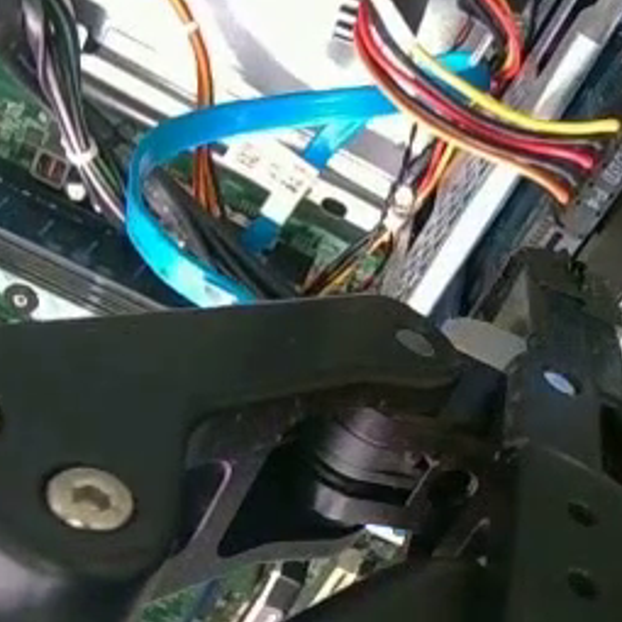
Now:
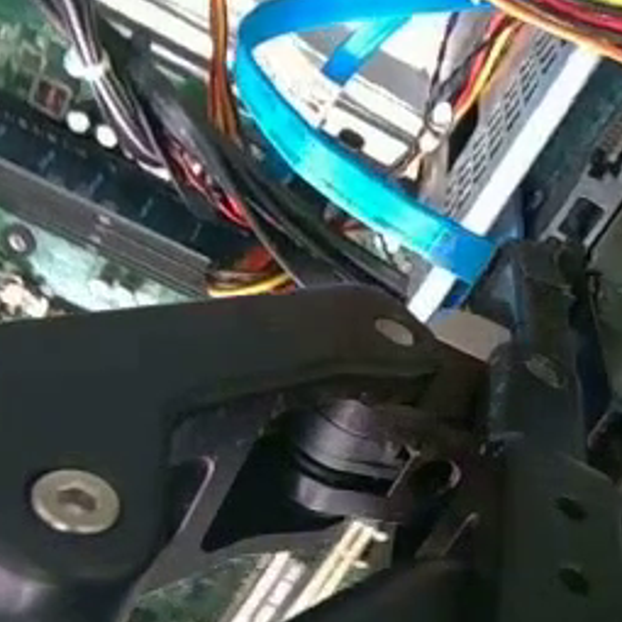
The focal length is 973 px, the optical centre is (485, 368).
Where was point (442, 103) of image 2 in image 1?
[404, 188]
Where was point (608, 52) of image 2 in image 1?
[523, 170]
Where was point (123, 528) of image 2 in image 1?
on the gripper
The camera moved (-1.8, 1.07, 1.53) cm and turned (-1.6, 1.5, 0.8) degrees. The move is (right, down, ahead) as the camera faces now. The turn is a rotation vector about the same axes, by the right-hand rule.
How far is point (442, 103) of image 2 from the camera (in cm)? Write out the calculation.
Match in image 1: (404, 188)
Lens distortion: small
Corrected for the turn = (404, 188) rotated by (1.6, -1.5, -0.8) degrees = (375, 161)
Disparity in x = 375 - 442 = -67 px
Pixels from centre = 375 - 485 = -110 px
Depth = (focal length * move right - pixels from centre * move ahead) / disparity = (973 * (-1.8) - (-110) * 1.53) / (-67) = (-1751.4 - (-168.3)) / (-67) = -1583.1 / (-67) = 23.6 cm
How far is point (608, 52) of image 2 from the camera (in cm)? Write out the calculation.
Match in image 1: (523, 170)
Lens distortion: small
Corrected for the turn = (523, 170) rotated by (1.6, -1.5, -0.8) degrees = (495, 141)
Disparity in x = 495 - 608 = -113 px
Pixels from centre = 495 - 485 = 10 px
Depth = (focal length * move right - pixels from centre * move ahead) / disparity = (973 * (-1.8) - 10 * 1.53) / (-113) = (-1751.4 - 15.3) / (-113) = -1766.7 / (-113) = 15.6 cm
